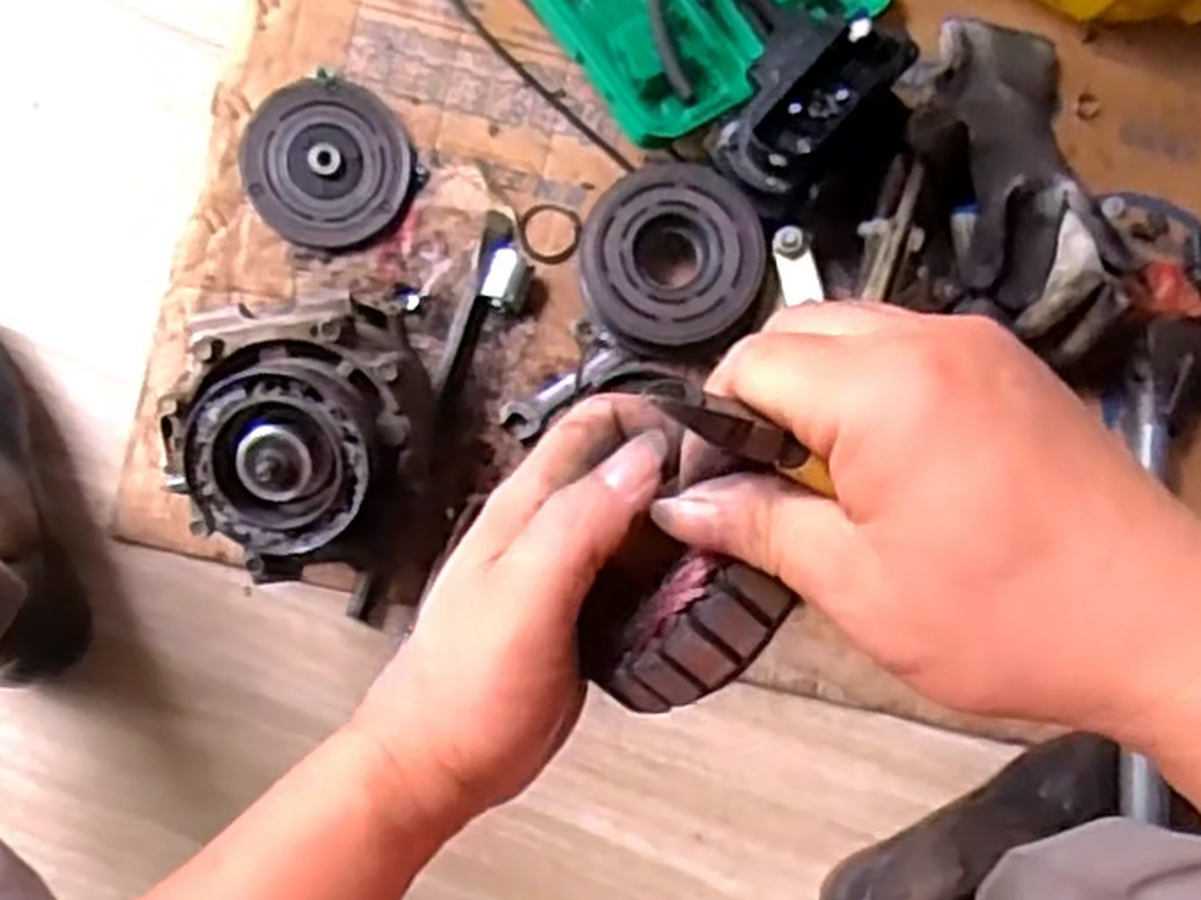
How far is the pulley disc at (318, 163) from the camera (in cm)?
71.4
